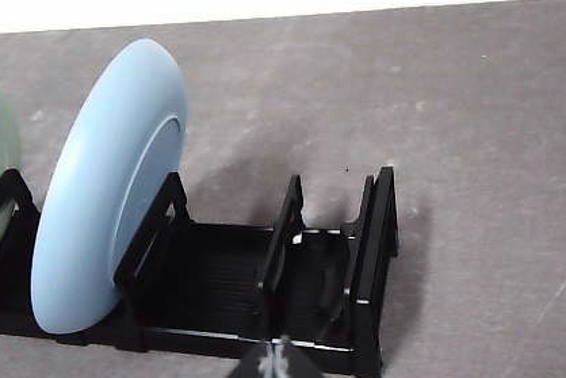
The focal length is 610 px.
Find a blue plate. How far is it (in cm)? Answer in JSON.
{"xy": [123, 145], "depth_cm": 33.2}
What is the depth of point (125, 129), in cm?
33.1
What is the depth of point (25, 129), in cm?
68.6
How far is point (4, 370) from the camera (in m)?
0.452
